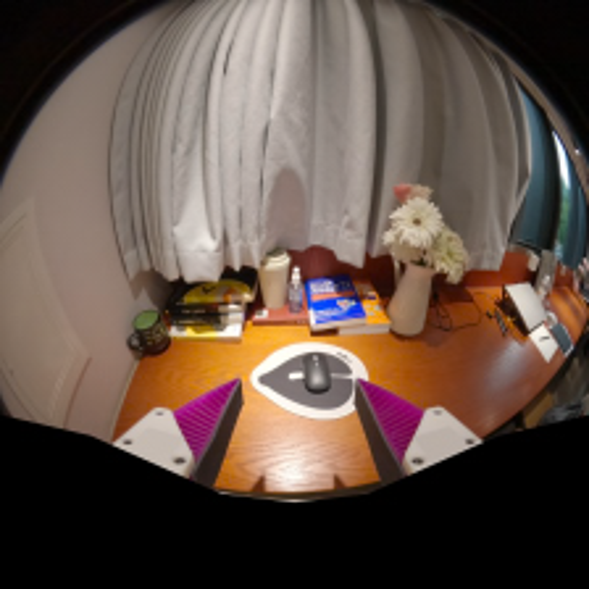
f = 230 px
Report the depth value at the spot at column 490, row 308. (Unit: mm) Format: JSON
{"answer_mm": 673}
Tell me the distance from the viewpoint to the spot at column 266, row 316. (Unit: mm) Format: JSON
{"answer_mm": 641}
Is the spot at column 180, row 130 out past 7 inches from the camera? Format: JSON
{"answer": true}
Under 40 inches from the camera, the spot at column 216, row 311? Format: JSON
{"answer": true}
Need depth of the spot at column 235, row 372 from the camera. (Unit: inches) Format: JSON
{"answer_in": 20.1}
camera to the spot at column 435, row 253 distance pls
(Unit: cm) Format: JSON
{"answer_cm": 41.5}
